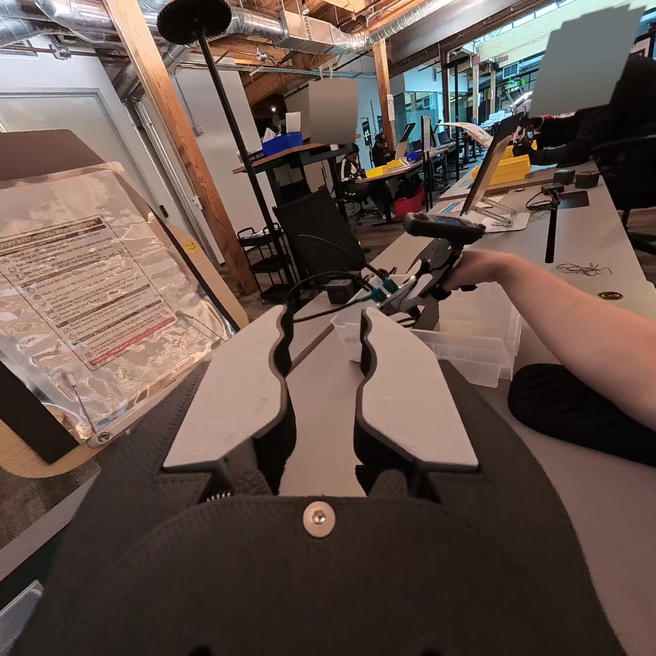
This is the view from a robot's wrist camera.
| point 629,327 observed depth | 0.32 m |
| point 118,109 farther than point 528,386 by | 2.78 m |
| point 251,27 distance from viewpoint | 3.35 m |
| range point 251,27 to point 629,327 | 4.92 m |
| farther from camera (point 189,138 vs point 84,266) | point 189,138 |
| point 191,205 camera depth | 4.32 m |
